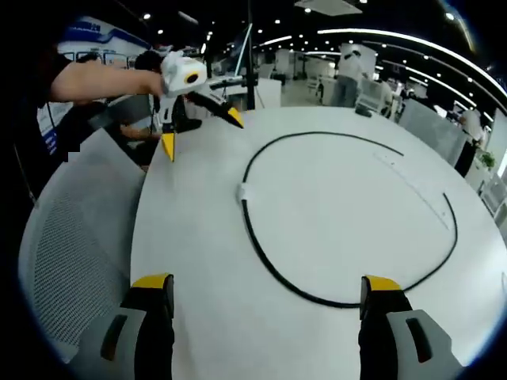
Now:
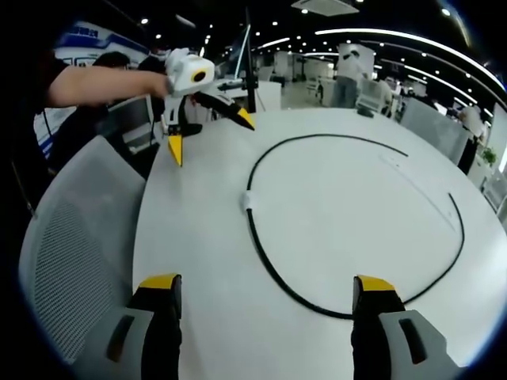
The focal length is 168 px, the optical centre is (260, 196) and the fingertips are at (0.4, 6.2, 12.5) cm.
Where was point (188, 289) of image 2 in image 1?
[180, 289]
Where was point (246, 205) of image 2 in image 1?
[241, 196]
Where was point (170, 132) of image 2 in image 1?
[164, 130]
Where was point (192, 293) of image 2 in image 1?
[185, 289]
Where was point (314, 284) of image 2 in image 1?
[309, 275]
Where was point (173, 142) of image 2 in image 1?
[167, 140]
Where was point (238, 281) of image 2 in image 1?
[232, 271]
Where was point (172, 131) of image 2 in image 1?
[166, 129]
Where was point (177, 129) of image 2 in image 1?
[171, 127]
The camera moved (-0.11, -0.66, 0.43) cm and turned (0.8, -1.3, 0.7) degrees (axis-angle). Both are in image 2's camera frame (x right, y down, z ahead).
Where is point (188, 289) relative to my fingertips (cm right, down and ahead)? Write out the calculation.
Same point in image 1: (180, 289)
Lens distortion: too large to triangulate
Depth by eye ≈ 15.9 cm
Right of the camera ≈ -8.2 cm
Down from the camera ≈ 10.7 cm
From the fingertips = (right, down, depth) - fingertips = (-8.2, 10.7, 15.9) - (0.4, 6.2, 12.5) = (-8.6, 4.5, 3.4) cm
Between the fingers? no
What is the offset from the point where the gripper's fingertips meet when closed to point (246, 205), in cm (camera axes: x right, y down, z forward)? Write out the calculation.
Same point in image 1: (241, 196)
Lens distortion: small
Corrected for the turn = (241, 196) rotated by (-0.8, 1.3, -0.7) degrees = (245, 199)
Disparity in y = 199 - 205 = -6 px, too small to triangulate
Depth by eye ≈ 25.2 cm
Right of the camera = (x - centre x) · depth / focal length = (246 - 260) · 25.2 / 168 = -2.1 cm
Down from the camera = (y - centre y) · depth / focal length = (205 - 196) · 25.2 / 168 = 1.3 cm
From the fingertips = (right, down, depth) - fingertips = (-2.1, 1.3, 25.2) - (0.4, 6.2, 12.5) = (-2.5, -4.9, 12.7) cm
Between the fingers? no
